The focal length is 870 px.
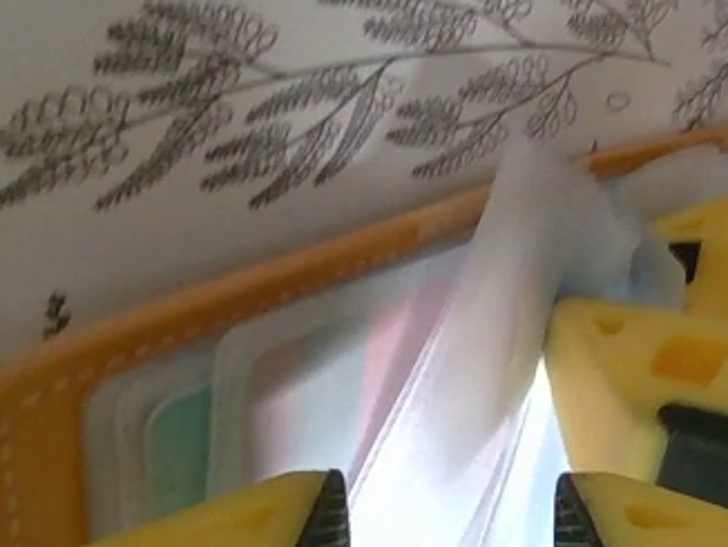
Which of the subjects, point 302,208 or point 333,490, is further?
point 302,208

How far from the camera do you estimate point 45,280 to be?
9.5 cm

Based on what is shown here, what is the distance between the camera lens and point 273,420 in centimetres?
11.7

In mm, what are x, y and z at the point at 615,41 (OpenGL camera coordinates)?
(41, 38, -136)

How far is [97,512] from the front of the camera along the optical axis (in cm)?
10.7

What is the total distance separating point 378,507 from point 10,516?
5.8 cm

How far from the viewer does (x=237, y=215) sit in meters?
0.106

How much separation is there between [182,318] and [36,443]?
0.066ft

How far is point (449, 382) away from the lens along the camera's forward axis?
13.6cm

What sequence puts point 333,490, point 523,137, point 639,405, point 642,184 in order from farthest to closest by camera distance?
1. point 642,184
2. point 523,137
3. point 639,405
4. point 333,490

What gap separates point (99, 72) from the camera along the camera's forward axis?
89 millimetres

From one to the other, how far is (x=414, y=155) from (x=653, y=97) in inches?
2.16

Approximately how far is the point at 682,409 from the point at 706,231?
0.047 meters

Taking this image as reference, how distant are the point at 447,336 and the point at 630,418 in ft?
0.107

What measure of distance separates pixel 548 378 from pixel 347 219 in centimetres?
5.1

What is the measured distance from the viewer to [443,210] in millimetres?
125

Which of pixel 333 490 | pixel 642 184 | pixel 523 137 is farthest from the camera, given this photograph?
pixel 642 184

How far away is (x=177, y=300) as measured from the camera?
104 mm

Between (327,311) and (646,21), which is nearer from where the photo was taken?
(327,311)

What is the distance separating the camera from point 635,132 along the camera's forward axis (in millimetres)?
150

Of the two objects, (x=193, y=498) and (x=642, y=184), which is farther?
(x=642, y=184)

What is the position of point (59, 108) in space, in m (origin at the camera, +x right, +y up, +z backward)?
(-0.030, 0.017, -0.088)

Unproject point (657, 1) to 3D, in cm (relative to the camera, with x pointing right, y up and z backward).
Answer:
(4.9, 4.6, -13.9)
